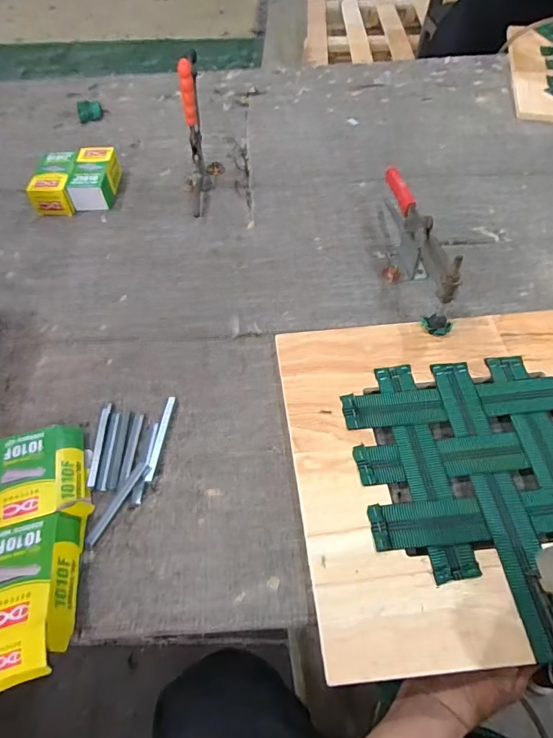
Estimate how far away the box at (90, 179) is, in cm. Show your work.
Edge pixels: (94, 147), (94, 211)
Physical size ≈ 11.6 cm
Size in the image = 211 - 147 = 64 px
Focal length ≈ 450 px
Depth = focal length * physical size / size in the image = 450 * 11.6 / 64 = 81.6 cm
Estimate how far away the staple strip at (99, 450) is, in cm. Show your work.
Edge pixels: (109, 403), (89, 489)
Physical size ≈ 10.7 cm
Size in the image = sqrt((109 - 89)^2 + (489 - 403)^2) = 88 px
Depth = focal length * physical size / size in the image = 450 * 10.7 / 88 = 54.7 cm
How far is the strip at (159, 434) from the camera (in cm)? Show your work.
Edge pixels: (173, 396), (147, 483)
Physical size ≈ 11.2 cm
Size in the image = sqrt((173 - 147)^2 + (483 - 396)^2) = 91 px
Depth = focal length * physical size / size in the image = 450 * 11.2 / 91 = 55.4 cm
